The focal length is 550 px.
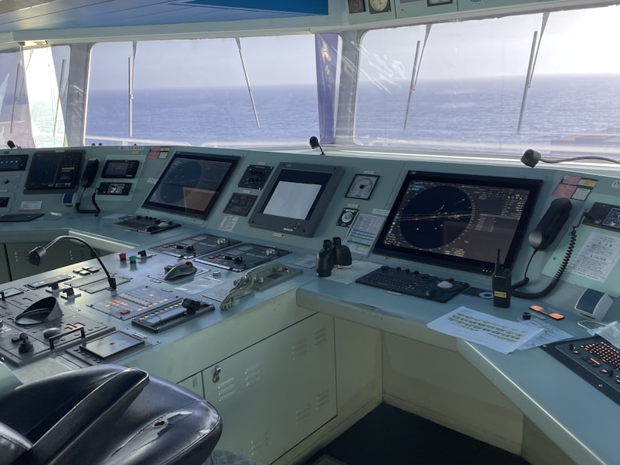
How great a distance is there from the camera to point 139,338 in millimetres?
1641

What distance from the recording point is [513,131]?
18.2ft

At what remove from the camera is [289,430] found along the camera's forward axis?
7.10 feet

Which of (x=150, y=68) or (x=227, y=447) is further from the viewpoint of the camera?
(x=150, y=68)

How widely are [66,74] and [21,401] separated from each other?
5.54m

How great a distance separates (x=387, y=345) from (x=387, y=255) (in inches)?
22.5

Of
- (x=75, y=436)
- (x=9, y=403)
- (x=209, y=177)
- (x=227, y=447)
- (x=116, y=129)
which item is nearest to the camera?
(x=75, y=436)

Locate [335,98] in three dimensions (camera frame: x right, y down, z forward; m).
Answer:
(0.25, -1.34, 5.50)

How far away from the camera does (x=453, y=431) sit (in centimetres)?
253

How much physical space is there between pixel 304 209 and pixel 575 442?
5.59 ft

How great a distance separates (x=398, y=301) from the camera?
1.86 meters

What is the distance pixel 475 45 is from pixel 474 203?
539 centimetres

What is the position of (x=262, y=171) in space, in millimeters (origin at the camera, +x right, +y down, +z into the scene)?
(-252, -324, 2932)

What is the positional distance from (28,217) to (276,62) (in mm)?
16145

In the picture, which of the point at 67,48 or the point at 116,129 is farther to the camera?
the point at 116,129

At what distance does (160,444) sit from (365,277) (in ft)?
3.54

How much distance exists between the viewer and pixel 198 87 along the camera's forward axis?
74.2 feet

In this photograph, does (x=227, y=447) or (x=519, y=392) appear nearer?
(x=519, y=392)

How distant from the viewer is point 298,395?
217 cm

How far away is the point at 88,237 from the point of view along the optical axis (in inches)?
117

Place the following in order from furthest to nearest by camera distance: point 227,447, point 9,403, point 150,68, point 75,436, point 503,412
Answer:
1. point 150,68
2. point 503,412
3. point 227,447
4. point 9,403
5. point 75,436

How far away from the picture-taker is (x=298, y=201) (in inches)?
105

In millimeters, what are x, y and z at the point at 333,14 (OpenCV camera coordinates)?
(169, -1563, 3957)
